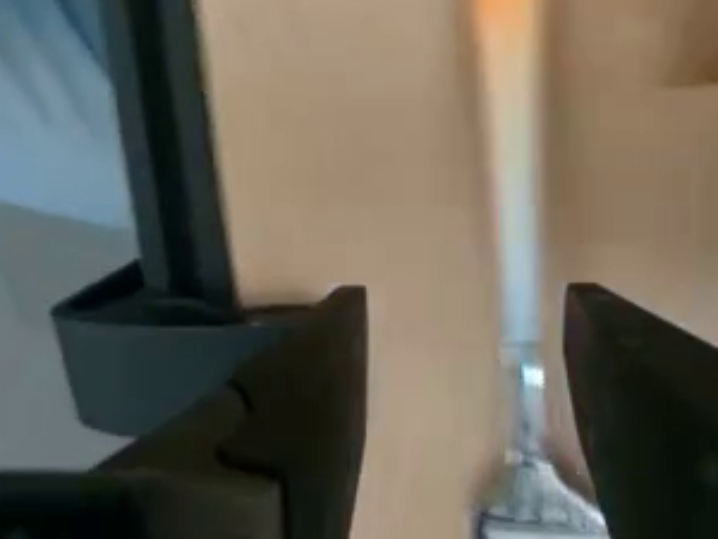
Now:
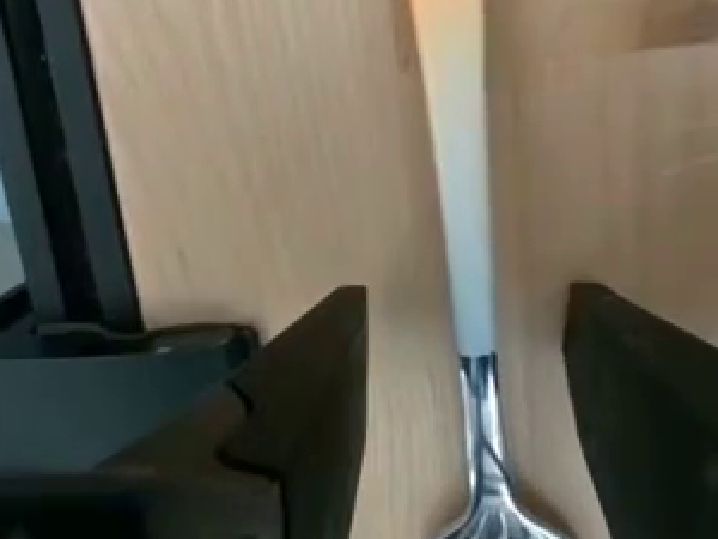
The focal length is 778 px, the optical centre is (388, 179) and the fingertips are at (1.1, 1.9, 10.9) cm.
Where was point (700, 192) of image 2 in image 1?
out of view
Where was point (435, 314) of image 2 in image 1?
[487, 299]
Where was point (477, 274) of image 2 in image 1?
[525, 264]
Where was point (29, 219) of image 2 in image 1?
[147, 206]
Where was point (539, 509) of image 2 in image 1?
[570, 476]
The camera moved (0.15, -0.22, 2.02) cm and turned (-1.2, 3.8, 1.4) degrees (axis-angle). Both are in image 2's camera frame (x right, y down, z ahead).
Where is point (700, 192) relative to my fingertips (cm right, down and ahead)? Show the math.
In image 1: out of view, so can't triangulate
Estimated depth ~ 9.7 cm
Right of the camera = (x - centre x) * depth / focal length = (700 - 388) * 9.7 / 778 = 3.9 cm
Down from the camera = (y - centre y) * depth / focal length = (192 - 179) * 9.7 / 778 = 0.2 cm
Offset = (right, down, depth) - fingertips = (3.9, 0.2, 9.7) - (1.1, 1.9, 10.9) = (2.8, -1.7, -1.2) cm
Between the fingers? no
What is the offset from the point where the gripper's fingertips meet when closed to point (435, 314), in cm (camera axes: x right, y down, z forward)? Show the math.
In image 1: (487, 299)
Lens distortion: small
Corrected for the turn = (487, 299) rotated by (1.2, -3.8, -1.4) degrees = (437, 280)
Parallax in y = 280 - 314 = -34 px
Pixels from centre = 280 - 179 = 101 px
Depth = (focal length * move down - pixels from centre * move ahead) / parallax = (778 * (-0.22) - 101 * 2.02) / (-34) = (-171.16 - 204.02) / (-34) = -375.18 / (-34) = 11.0 cm
Right of the camera = (x - centre x) * depth / focal length = (435 - 388) * 11.0 / 778 = 0.7 cm
Down from the camera = (y - centre y) * depth / focal length = (314 - 179) * 11.0 / 778 = 1.9 cm
Offset = (right, down, depth) - fingertips = (0.7, 1.9, 11.0) - (1.1, 1.9, 10.9) = (-0.4, 0.0, 0.1) cm
Between the fingers? yes
